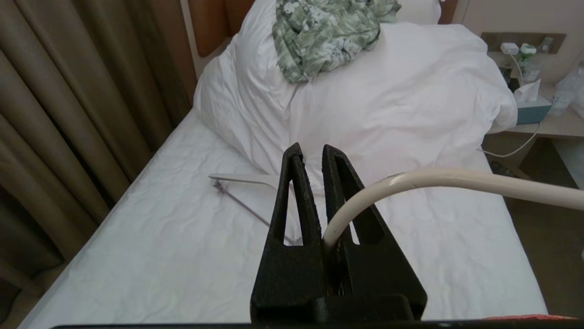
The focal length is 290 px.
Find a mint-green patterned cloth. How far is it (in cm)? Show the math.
Location: (323, 30)
Edges: (274, 41), (376, 41)
Apparent size = 376 − 274 = 102 px
Physical size ≈ 29.4 cm
Distance from the camera = focal length × physical size ÷ apparent size = 290 × 29.4 ÷ 102 = 83.6 cm
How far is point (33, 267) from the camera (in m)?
1.342
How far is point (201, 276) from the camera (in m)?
0.747
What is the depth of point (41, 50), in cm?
116.4
